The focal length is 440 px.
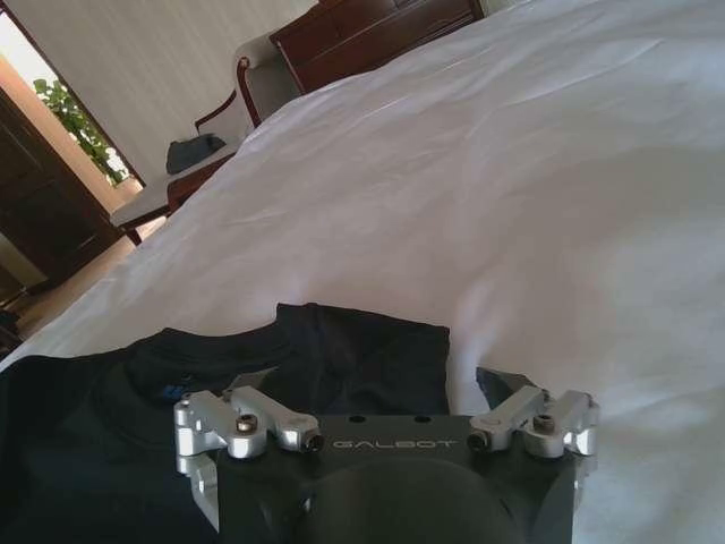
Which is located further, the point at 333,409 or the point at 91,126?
the point at 91,126

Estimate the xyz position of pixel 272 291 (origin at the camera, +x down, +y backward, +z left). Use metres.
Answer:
(0.013, -0.369, 0.071)

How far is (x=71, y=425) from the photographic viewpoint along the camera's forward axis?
1.039ft

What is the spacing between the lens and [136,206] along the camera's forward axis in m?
3.44

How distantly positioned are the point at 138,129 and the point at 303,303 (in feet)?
13.77

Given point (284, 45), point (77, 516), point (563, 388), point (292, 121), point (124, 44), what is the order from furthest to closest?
point (124, 44) > point (284, 45) > point (292, 121) > point (77, 516) > point (563, 388)

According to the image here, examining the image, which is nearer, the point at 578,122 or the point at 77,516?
the point at 77,516

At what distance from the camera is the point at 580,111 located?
349mm

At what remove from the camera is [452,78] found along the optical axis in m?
0.66

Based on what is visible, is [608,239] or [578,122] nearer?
[608,239]

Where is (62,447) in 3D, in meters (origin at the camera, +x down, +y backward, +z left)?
(0.119, -0.304, 0.204)

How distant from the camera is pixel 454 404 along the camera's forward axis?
0.686ft

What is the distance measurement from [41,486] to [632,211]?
40.0 cm

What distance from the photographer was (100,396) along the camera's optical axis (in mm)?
327

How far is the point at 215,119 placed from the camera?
11.371 feet

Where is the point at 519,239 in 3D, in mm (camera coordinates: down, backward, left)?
(-22, -266, -97)

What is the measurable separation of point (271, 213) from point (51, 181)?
15.701 ft

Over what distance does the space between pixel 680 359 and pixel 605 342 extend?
2.7 centimetres

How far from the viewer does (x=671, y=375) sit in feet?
0.55

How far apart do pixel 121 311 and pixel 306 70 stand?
2.56 meters

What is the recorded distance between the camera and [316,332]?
10.41 inches

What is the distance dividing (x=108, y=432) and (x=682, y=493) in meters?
0.32

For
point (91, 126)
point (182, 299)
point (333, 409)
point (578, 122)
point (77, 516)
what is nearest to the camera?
point (333, 409)
